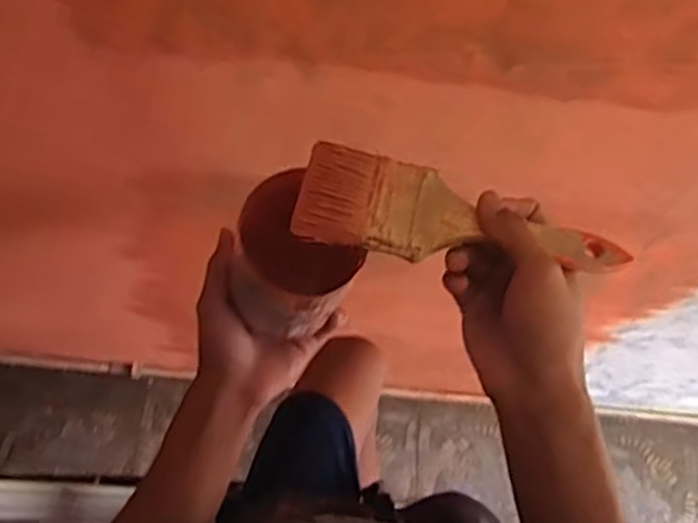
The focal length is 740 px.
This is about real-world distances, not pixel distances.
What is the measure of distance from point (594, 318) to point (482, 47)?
856 mm

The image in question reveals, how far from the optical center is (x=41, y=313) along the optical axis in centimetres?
162.1

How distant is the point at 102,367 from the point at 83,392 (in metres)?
0.084

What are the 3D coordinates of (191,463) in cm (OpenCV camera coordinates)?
(-11.3, 14.5, 53.1)

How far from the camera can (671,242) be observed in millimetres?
1151

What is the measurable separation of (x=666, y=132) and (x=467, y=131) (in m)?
0.241

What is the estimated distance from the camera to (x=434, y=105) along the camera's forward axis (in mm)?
865

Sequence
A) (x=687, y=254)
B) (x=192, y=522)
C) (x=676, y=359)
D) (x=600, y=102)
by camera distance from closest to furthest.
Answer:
(x=192, y=522) < (x=600, y=102) < (x=687, y=254) < (x=676, y=359)

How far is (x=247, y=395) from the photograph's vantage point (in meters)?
0.557

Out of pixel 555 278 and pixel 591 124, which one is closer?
pixel 555 278

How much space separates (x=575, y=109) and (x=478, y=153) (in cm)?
13.3

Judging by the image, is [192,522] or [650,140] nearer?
[192,522]

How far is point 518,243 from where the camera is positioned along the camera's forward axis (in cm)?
42.8

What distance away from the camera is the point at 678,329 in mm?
1545

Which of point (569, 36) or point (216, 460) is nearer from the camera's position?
point (216, 460)

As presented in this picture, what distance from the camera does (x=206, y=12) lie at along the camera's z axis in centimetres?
77.6

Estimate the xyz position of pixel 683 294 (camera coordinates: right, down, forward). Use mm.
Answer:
(614, 60, 1358)

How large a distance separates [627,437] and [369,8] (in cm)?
170.8

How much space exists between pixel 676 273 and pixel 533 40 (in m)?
0.658

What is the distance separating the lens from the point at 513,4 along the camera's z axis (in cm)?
72.1

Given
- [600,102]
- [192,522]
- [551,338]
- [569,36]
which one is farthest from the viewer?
[600,102]

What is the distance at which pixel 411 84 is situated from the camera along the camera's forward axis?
2.753 feet

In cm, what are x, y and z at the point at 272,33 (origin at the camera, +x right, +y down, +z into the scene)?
(-8.2, -24.6, 79.9)
